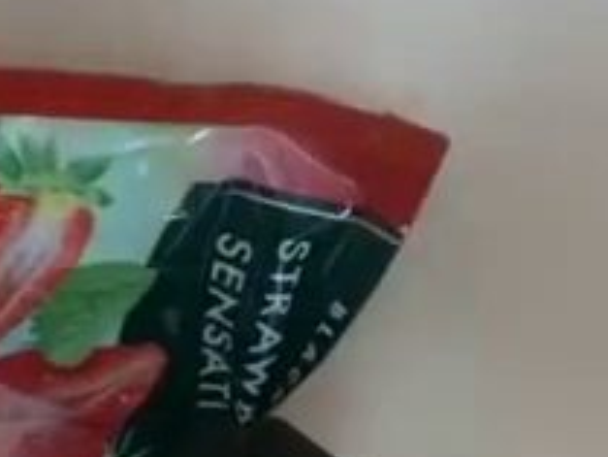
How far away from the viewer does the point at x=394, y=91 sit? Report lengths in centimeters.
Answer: 10.0 centimeters
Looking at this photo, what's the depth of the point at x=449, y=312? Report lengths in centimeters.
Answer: 10.8 centimeters
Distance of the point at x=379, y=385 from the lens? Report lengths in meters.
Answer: 0.109 meters
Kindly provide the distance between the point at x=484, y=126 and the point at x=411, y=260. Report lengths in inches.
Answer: 0.6 inches
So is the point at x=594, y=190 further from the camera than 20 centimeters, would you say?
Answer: No
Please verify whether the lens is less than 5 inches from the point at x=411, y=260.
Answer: Yes
